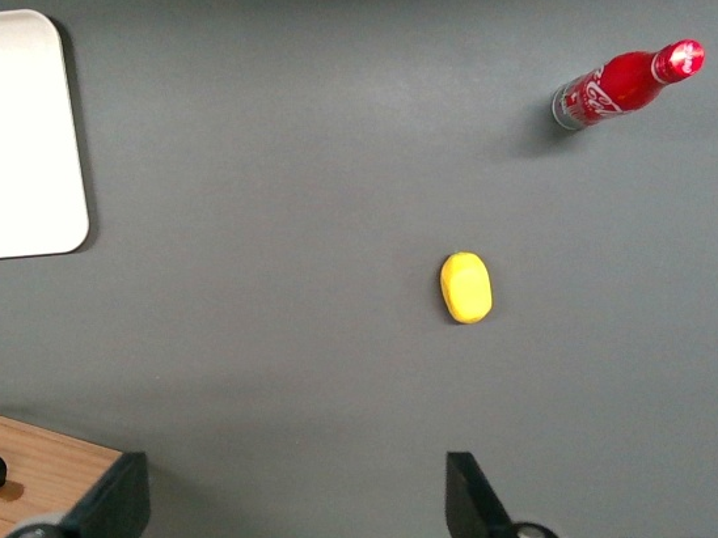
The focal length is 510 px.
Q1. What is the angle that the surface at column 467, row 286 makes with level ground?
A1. 2 deg

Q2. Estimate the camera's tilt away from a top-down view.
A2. 8 deg

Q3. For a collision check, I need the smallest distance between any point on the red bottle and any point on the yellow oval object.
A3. 16.3 cm

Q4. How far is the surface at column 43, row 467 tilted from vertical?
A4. 0 deg

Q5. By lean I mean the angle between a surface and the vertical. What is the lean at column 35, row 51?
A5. 89 deg

